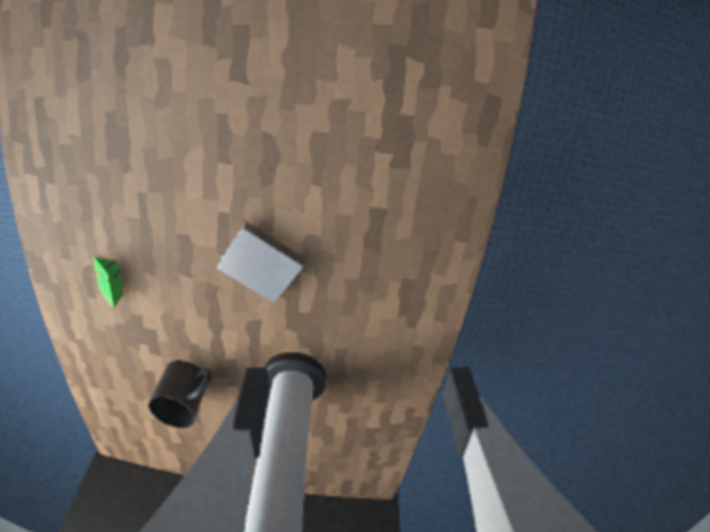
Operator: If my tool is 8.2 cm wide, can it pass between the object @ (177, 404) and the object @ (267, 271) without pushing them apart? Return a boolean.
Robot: True
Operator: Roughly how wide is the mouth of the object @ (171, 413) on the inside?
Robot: 6.9 cm
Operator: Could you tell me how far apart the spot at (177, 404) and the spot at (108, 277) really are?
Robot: 23.4 cm
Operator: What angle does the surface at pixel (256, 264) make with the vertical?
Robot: 90 degrees
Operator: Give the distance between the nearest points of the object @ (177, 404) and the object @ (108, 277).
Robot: 12.7 cm
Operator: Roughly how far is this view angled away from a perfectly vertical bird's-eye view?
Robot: 31 degrees
